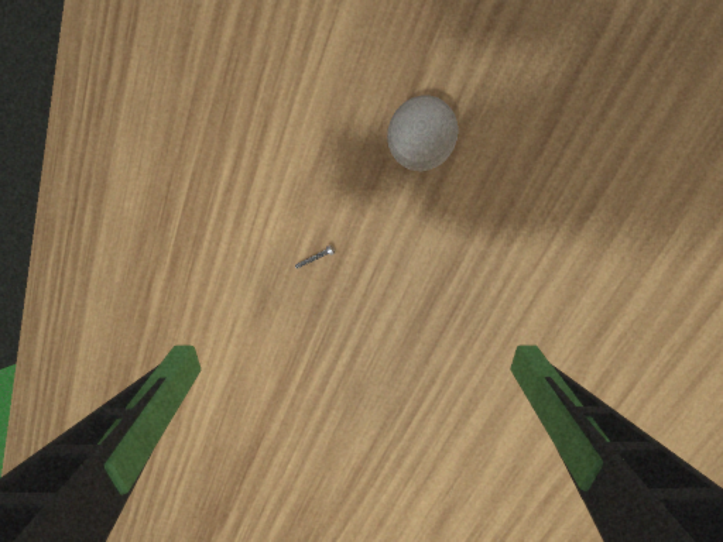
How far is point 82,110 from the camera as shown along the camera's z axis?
0.248 meters

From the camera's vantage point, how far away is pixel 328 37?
200 millimetres

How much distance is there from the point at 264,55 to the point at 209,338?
21.7cm

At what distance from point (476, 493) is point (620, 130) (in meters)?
0.261

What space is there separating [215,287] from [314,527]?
0.746 ft

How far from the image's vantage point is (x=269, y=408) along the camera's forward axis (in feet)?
0.861

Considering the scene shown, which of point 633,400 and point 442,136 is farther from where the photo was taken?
point 633,400

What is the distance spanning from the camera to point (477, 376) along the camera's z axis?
0.219 metres

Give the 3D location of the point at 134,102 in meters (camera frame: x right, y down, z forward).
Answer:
(-0.172, -0.128, 0.237)

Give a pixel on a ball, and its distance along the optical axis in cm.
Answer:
(422,133), 16.2 cm

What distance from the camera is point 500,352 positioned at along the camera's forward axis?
0.213m

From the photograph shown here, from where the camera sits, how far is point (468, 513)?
0.790 feet

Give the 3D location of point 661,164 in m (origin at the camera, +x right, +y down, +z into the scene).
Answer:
(0.168, -0.060, 0.175)

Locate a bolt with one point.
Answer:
(317,256)

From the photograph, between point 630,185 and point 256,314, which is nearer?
point 630,185

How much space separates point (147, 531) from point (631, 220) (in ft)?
1.651

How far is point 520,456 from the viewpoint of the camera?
22.4 cm

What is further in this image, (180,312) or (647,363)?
(180,312)

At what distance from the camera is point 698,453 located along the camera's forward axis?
0.651ft
